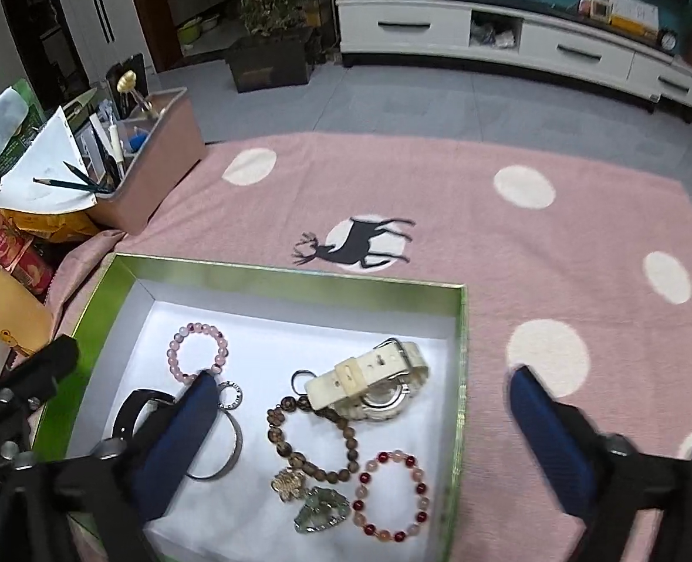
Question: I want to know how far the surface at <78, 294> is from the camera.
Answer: 33.4 centimetres

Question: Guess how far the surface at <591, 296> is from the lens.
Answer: 27.1 centimetres

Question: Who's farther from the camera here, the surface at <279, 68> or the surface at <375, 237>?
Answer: The surface at <279, 68>

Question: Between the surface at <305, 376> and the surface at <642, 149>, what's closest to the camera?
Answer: The surface at <305, 376>

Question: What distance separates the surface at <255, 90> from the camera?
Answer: 152.6 centimetres

